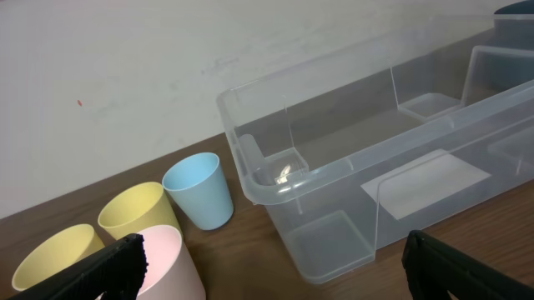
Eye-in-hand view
Shift needed to aim at the pink cup at pixel (173, 282), excluding any forward motion?
left by 78 millimetres / down by 121 millimetres
What's the approach distance from the fingertips to the yellow cup at pixel (142, 201)?
roughly 213 millimetres
what's the side-to-side gap from the fingers to the yellow cup at pixel (142, 201)
left by 163 millimetres
